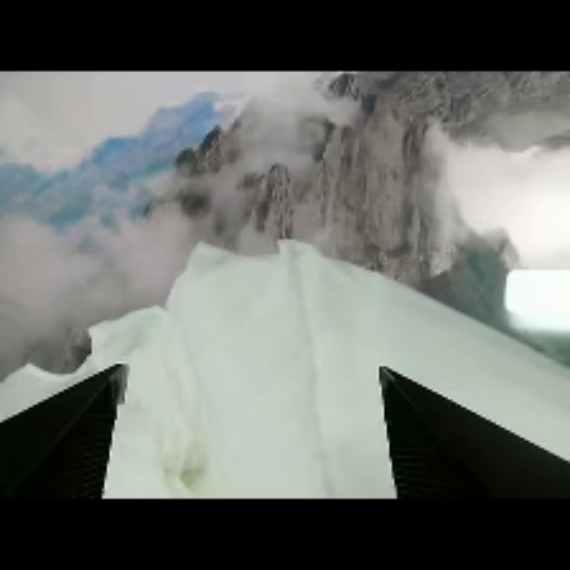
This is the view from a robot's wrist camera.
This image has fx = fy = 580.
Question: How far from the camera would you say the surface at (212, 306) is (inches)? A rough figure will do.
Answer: 24 in.

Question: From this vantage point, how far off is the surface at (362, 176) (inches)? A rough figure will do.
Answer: That's 23 in.

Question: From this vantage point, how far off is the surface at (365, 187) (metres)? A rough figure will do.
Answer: The depth is 0.57 m.

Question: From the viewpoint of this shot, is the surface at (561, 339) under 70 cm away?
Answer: Yes.

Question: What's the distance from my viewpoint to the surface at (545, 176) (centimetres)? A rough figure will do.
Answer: It's 49 cm away.

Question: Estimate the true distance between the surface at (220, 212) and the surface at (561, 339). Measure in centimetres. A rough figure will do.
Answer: The distance is about 37 cm.

